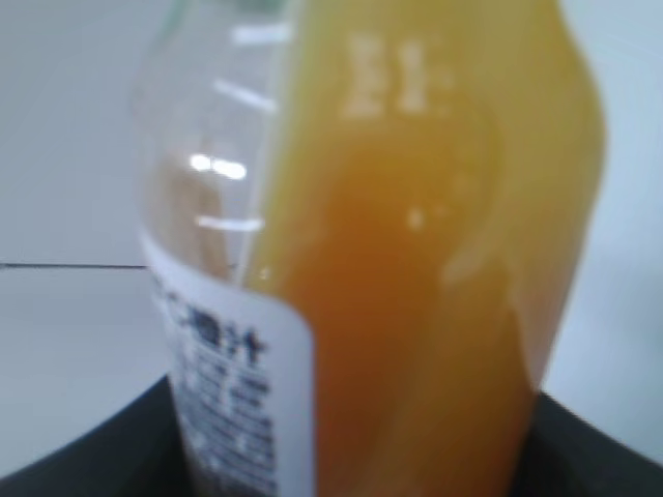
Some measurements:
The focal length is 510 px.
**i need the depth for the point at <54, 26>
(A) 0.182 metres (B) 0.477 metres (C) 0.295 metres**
C

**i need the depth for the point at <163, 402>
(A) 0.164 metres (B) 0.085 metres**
B

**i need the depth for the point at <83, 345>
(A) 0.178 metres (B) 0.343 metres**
B

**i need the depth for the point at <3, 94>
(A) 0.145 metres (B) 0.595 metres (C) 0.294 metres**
C

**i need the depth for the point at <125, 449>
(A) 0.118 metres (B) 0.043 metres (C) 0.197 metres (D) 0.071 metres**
D

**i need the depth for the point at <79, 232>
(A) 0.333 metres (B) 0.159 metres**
A

